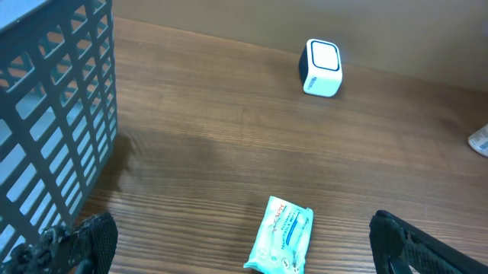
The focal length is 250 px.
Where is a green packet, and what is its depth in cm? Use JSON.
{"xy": [277, 257], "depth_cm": 30.6}
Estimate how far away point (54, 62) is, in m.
0.17
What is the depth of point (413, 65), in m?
0.77
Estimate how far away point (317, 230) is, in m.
0.38
